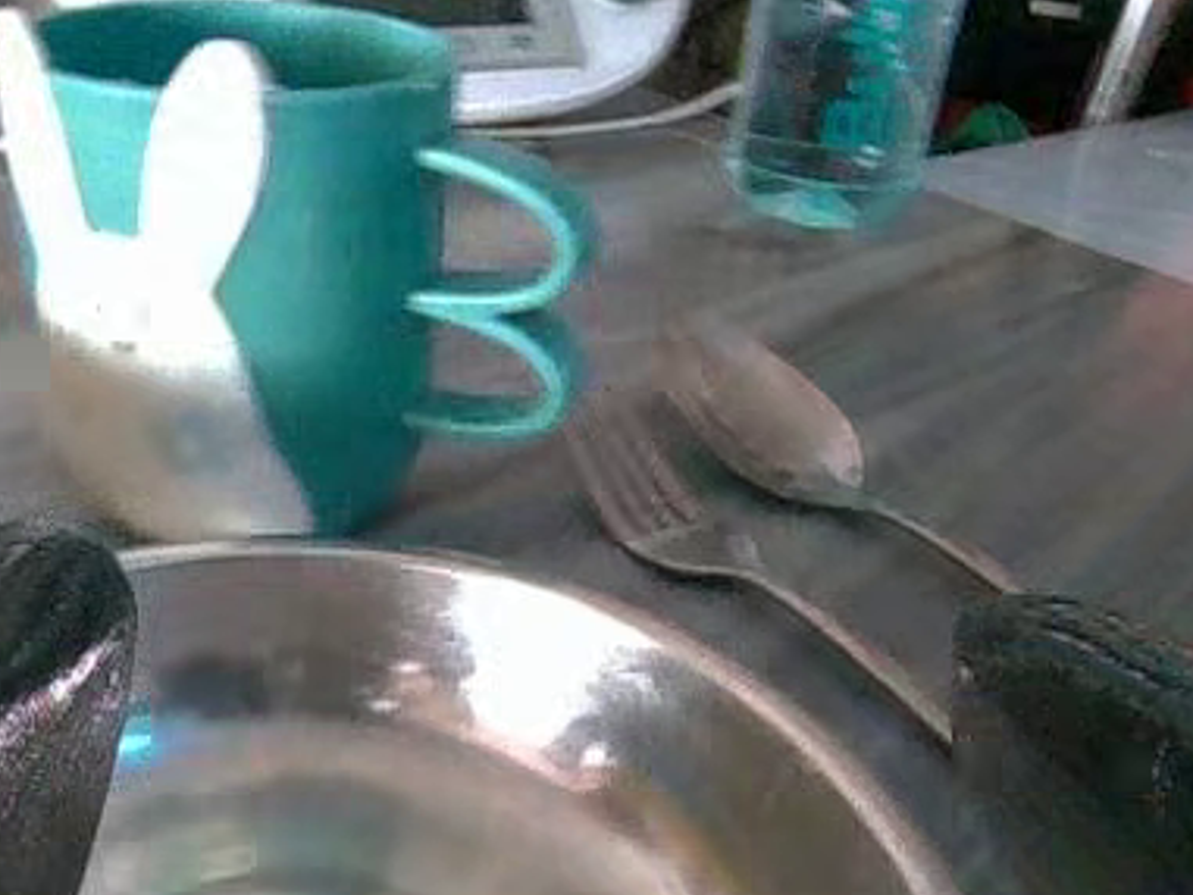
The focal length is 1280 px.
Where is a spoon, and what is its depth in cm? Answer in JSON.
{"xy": [774, 430], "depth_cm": 30.0}
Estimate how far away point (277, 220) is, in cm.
20.4
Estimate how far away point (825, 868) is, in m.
0.176
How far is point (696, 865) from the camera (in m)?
0.187
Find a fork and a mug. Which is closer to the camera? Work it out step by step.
Fork: pixel (655, 517), depth ≈ 27.4 cm
Mug: pixel (233, 164), depth ≈ 19.6 cm
Comparison: 19.6 < 27.4
Answer: mug
